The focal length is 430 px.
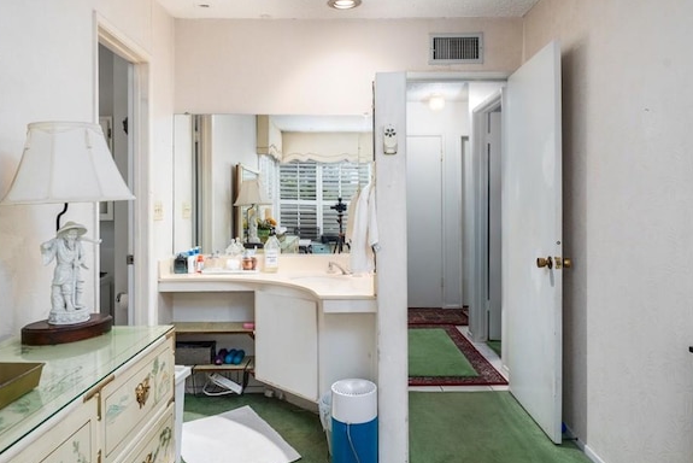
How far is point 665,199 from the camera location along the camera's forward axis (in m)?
1.61

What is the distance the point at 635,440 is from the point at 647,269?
71cm

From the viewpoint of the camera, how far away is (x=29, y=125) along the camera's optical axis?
1.29m

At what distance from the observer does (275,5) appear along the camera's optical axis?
2.64 m

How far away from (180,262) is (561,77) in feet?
8.11

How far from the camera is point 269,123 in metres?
2.96

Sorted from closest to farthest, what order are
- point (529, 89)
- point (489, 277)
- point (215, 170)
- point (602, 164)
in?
point (602, 164), point (529, 89), point (215, 170), point (489, 277)

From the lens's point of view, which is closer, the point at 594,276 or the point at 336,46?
the point at 594,276

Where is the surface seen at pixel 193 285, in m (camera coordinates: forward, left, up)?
(2.66, 0.96, -0.33)

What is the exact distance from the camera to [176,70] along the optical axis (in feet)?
9.42

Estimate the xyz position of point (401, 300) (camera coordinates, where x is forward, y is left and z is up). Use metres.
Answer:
(1.98, -0.25, -0.32)

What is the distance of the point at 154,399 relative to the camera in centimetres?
137

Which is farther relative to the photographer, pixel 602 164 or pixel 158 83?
pixel 158 83

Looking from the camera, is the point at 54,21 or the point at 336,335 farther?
the point at 336,335

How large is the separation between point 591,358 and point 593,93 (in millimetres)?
1281

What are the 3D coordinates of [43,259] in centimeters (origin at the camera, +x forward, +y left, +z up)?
(133, 95, -9)

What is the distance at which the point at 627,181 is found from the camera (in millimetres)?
1829

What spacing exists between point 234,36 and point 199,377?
2321 millimetres

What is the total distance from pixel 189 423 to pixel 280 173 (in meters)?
1.69

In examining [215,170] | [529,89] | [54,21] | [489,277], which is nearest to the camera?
[54,21]

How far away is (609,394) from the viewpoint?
77.6 inches

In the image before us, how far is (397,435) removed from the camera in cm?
199

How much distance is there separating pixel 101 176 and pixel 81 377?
1.97ft
